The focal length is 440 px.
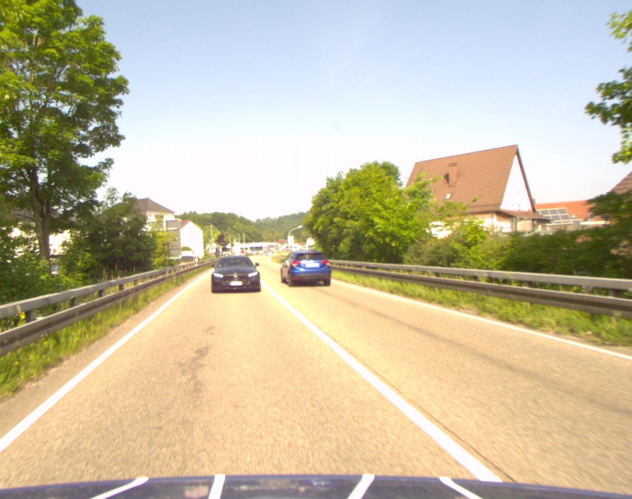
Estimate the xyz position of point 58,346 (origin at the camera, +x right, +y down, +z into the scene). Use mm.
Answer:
(-4381, 1646, 6683)

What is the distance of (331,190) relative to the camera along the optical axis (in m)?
31.7

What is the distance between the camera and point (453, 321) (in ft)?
34.0

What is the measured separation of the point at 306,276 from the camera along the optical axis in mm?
16710

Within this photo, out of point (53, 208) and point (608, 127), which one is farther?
point (53, 208)

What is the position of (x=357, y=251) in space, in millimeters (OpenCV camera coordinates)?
(2204, 105, 28401)

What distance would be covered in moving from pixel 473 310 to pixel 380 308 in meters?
2.19

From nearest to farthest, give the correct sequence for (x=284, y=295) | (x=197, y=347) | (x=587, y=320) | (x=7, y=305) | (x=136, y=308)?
(x=197, y=347)
(x=7, y=305)
(x=587, y=320)
(x=136, y=308)
(x=284, y=295)

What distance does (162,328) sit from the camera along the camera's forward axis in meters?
9.39

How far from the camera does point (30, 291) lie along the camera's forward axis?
9.14 metres

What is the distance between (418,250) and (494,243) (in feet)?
15.9

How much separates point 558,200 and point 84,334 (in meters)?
74.4

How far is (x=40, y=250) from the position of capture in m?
12.4

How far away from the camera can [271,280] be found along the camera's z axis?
24.2 metres

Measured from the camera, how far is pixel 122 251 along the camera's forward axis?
18.7 meters

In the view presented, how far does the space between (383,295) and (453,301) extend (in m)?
3.87

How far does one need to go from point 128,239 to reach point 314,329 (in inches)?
496

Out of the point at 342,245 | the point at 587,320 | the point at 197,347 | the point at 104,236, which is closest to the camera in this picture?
the point at 197,347

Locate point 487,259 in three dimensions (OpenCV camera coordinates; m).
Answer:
(4.98, 0.33, 14.95)

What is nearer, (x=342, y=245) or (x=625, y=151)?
(x=625, y=151)

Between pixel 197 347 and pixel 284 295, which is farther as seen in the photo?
pixel 284 295

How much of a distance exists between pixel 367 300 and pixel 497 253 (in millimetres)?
3900

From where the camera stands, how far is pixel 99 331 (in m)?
8.13
